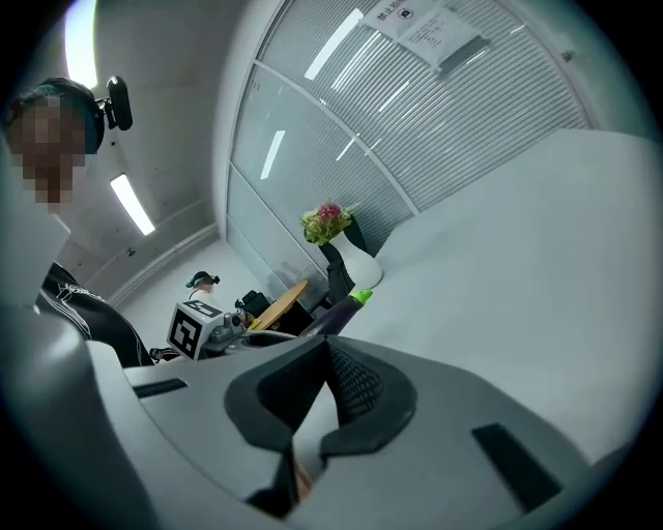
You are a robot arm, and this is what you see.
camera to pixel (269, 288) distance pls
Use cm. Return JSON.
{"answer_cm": 313.4}
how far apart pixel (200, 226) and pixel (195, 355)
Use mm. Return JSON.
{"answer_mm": 4205}
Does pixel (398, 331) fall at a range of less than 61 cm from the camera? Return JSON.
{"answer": true}
